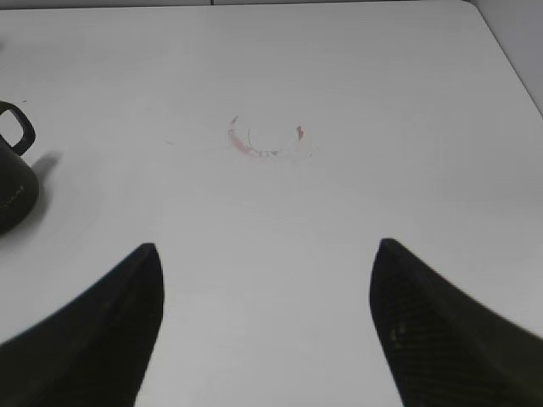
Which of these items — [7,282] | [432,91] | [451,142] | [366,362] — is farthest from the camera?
[432,91]

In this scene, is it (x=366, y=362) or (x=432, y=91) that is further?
(x=432, y=91)

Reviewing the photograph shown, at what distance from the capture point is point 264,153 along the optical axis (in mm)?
436

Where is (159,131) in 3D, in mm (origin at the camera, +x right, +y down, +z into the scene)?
(-126, -62, 460)

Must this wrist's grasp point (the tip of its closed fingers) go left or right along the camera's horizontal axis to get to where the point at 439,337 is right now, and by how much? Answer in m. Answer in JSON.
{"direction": "right", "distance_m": 0.033}

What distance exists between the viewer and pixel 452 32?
0.565m

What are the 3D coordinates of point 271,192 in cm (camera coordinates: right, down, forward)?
(-0.2, 0.5, 40.5)

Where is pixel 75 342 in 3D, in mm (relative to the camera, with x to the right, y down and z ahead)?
(-34, 27, 73)

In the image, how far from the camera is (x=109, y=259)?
0.364 m

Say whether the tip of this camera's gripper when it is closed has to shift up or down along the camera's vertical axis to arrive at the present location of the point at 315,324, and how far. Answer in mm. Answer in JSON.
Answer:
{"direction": "down", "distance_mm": 81}

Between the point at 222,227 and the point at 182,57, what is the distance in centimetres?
27.2

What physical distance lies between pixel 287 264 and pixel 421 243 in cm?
11.9

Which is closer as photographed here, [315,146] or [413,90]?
[315,146]

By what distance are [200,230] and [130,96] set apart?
0.214m

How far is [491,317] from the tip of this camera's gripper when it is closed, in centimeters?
5.9

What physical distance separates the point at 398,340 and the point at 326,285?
0.811ft

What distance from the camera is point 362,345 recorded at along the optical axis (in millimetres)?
315

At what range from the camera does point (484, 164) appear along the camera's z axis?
42.0 cm

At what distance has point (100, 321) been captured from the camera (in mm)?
80

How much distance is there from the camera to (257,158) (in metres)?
0.432

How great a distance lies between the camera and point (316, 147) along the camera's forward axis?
1.444 ft

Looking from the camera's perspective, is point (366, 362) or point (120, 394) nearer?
point (120, 394)

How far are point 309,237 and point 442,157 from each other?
169 mm

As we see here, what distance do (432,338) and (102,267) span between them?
13.02 inches

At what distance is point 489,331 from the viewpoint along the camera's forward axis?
7.5cm

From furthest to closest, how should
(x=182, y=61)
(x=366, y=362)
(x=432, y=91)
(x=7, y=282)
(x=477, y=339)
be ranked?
(x=182, y=61), (x=432, y=91), (x=7, y=282), (x=366, y=362), (x=477, y=339)

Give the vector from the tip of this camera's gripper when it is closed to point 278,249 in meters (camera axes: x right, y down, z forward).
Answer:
(0.006, 0.029, 0.245)
